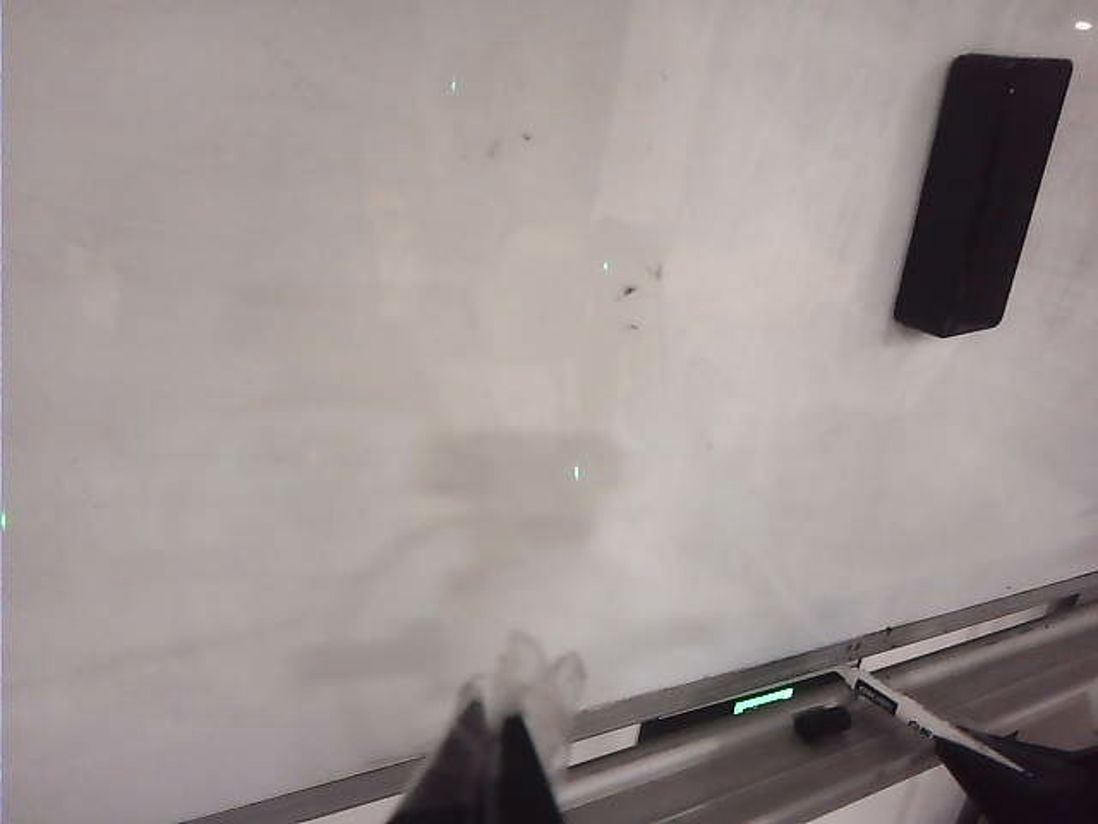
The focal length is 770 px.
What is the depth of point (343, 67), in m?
0.228
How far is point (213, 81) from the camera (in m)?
0.214
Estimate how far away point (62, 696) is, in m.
0.268
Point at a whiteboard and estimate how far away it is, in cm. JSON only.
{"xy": [345, 344], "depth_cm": 26.3}
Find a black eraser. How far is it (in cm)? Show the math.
Position in the image: (982, 193)
Endpoints: (924, 178), (1033, 206)
Apparent size = √((1033 − 924)² + (206 − 178)²) = 113 px
Physical size ≈ 5.2 cm
Depth = focal length × physical size ÷ apparent size = 770 × 5.2 ÷ 113 = 35.4 cm
